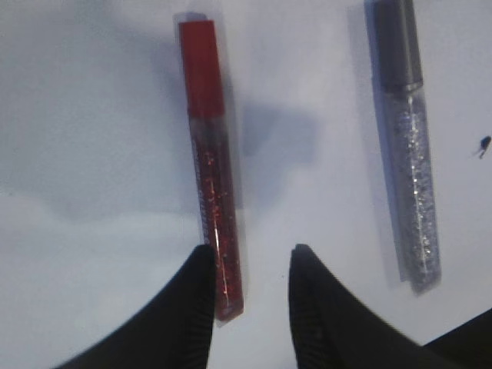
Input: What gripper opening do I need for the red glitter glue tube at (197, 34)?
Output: 1.3 cm.
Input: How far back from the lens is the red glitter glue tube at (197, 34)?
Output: 12.7 cm.
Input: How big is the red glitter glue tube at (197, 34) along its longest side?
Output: 12.5 cm.
